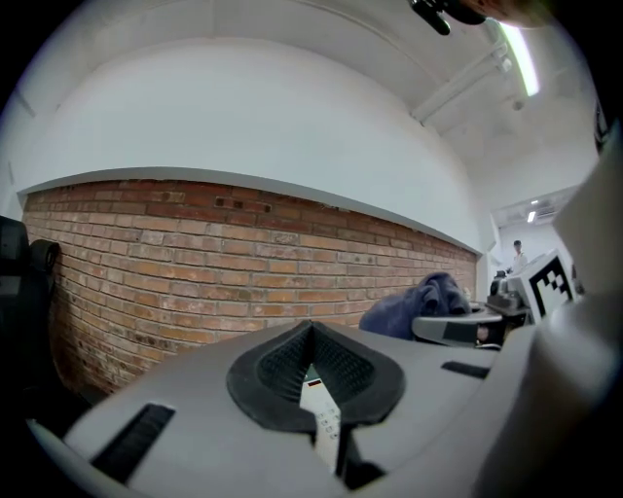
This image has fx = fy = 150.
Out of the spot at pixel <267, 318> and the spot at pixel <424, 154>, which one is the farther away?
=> spot at pixel <424, 154>
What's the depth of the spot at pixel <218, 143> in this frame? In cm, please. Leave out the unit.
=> 40.9
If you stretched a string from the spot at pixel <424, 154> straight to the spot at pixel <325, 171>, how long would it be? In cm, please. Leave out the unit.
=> 119.4
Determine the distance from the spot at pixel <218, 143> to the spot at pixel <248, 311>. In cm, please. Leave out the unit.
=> 63.6
